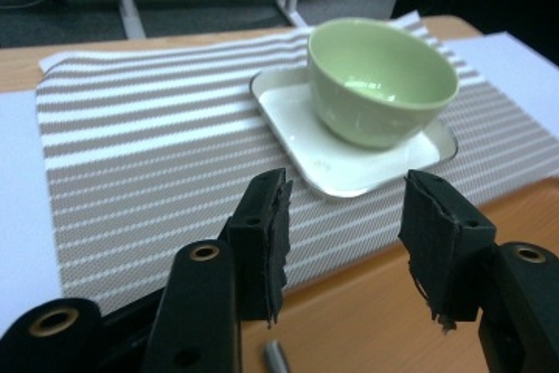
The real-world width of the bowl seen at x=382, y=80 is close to 0.116 metres.
